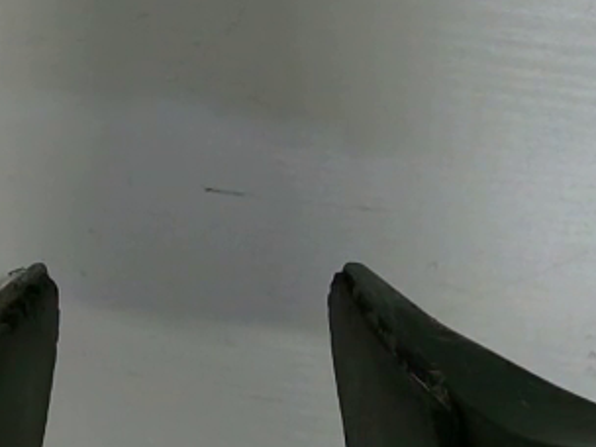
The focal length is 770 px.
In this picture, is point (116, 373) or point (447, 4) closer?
point (447, 4)

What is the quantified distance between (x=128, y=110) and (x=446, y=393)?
0.112m

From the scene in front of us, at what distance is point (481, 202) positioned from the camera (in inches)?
7.04

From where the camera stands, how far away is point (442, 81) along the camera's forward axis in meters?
0.165

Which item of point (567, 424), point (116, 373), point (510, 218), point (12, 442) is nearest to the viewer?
point (567, 424)

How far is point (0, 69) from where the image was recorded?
172 millimetres

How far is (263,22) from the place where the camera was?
162 millimetres

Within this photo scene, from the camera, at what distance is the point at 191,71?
16.9 centimetres

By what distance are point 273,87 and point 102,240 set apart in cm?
6.1

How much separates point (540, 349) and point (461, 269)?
0.097ft

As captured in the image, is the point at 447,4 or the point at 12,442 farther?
the point at 447,4

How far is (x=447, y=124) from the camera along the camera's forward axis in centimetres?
17.0

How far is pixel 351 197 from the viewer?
0.181 metres

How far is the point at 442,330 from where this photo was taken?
0.363 feet

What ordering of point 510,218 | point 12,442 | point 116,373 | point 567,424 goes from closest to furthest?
point 567,424 < point 12,442 < point 510,218 < point 116,373

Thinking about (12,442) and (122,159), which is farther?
(122,159)

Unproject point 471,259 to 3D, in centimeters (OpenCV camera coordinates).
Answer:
(4.0, 0.8, 18.6)

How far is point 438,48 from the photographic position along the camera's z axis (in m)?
0.162

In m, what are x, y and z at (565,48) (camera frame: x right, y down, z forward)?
(0.053, -0.035, 0.159)

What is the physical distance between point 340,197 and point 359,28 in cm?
4.0

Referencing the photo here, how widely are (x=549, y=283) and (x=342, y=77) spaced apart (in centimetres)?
6.9

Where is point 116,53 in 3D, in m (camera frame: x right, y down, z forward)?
(-0.041, -0.038, 0.168)

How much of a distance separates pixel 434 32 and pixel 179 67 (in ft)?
0.180
